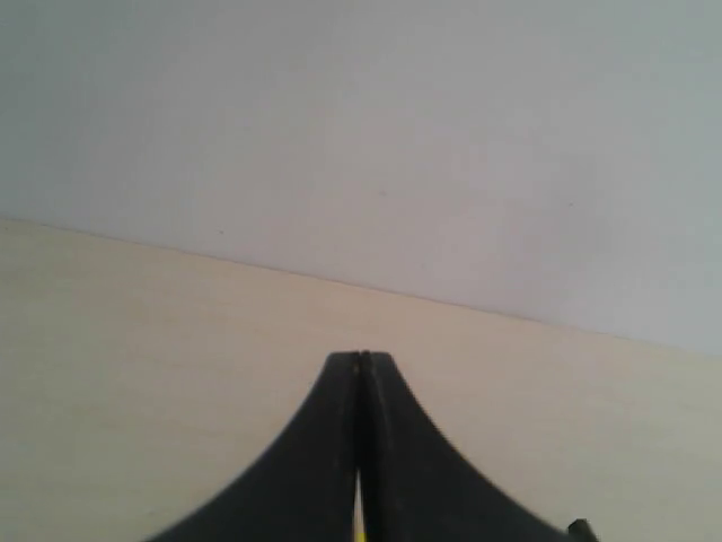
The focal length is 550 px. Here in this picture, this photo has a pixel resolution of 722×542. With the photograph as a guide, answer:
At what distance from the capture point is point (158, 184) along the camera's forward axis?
619mm

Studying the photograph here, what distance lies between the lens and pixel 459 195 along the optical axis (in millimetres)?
640

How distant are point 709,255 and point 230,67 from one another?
609mm

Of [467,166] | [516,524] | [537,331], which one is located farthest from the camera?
[537,331]

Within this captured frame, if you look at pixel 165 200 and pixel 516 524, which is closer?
pixel 516 524

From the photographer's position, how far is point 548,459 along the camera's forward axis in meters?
0.483

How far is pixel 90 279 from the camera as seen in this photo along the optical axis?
1.826 feet

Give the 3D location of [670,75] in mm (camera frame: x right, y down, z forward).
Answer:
(327, -179, 589)

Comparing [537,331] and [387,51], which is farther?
[537,331]

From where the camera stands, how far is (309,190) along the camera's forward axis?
2.063 feet

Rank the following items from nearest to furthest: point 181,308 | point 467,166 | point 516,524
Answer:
point 516,524 < point 181,308 < point 467,166

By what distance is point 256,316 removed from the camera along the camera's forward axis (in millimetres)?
569

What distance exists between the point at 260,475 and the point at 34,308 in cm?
50.0

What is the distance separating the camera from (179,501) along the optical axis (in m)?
0.352

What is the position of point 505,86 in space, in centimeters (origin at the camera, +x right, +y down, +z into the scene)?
(15.4, -16.7, 58.5)

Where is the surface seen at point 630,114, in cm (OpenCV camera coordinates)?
(29.3, -14.2, 60.6)

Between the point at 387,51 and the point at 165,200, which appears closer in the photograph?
the point at 387,51

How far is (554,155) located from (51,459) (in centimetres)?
54.6

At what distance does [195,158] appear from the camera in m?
0.607

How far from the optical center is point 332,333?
577mm

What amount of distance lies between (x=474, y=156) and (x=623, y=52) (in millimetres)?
179

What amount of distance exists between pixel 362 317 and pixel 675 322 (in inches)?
16.90

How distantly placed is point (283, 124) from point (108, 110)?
180 mm
